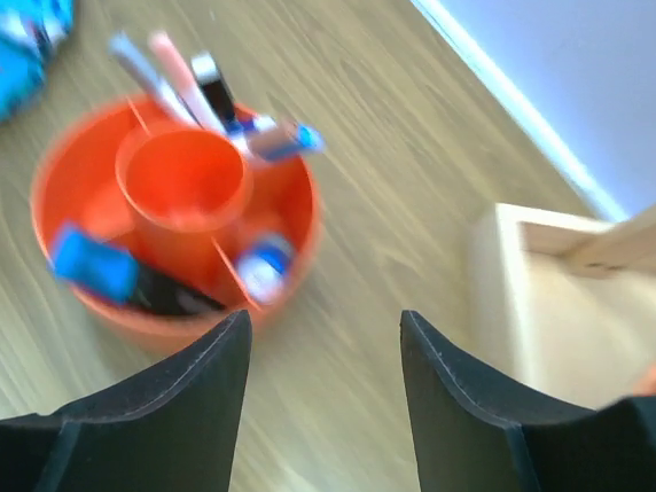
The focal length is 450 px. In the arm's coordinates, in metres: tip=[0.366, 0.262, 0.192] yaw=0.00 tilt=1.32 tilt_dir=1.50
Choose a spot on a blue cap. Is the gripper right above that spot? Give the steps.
Blue cap: pixel (101, 267)
Going straight down, the gripper lands at: (261, 396)
Offset right in the picture ≈ -0.090 m
Offset up in the picture ≈ 0.043 m
Picture right, in the arm's axes = (cos(yaw), sin(yaw)) = (cos(0.00), sin(0.00)) = (1.000, 0.000)
Picture up, in the arm's axes = (-sin(yaw), cos(yaw)) = (0.000, 1.000)
Move = offset right · picture right + offset up · picture up = -0.090 · (1.000, 0.000) + 0.043 · (0.000, 1.000) = (-0.090, 0.043) m
Goal = tip + move = (0.366, 0.262) + (-0.090, 0.043) = (0.276, 0.305) m
Length of the move = √((-0.090)² + 0.043²) = 0.100 m
Lined up (within 0.02 m)? 0.100 ≥ 0.02, so no
